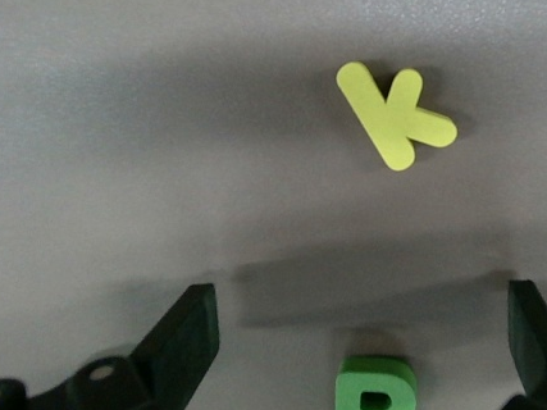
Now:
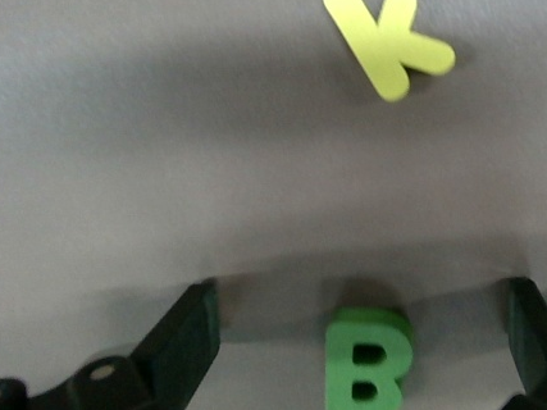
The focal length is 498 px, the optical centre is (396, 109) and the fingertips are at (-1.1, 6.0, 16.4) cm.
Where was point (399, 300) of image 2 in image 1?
[403, 346]
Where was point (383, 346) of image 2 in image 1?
[389, 395]
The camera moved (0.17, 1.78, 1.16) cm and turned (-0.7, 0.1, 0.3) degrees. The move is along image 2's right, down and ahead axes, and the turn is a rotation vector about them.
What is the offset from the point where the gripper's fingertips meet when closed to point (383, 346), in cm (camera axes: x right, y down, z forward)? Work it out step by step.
In image 1: (389, 395)
Lens distortion: small
With the camera's turn undone = (389, 395) rotated by (0.7, -0.1, -0.3) degrees = (390, 387)
Shift in y = 387 - 346 = 41 px
Pixels from centre = 387 - 109 = 278 px
Depth = (focal length * move down - pixels from centre * move ahead) / shift = (498 * 1.78 - 278 * 1.16) / 41 = (886.44 - 322.48) / 41 = 563.96 / 41 = 13.8 cm
Right of the camera = (x - centre x) * depth / focal length = (383 - 396) * 13.8 / 498 = -0.4 cm
Down from the camera = (y - centre y) * depth / focal length = (346 - 109) * 13.8 / 498 = 6.6 cm
From the fingertips = (right, down, depth) - fingertips = (-0.4, 6.6, 13.8) - (-1.1, 6.0, 16.4) = (0.7, 0.6, -2.6) cm
Between the fingers? maybe
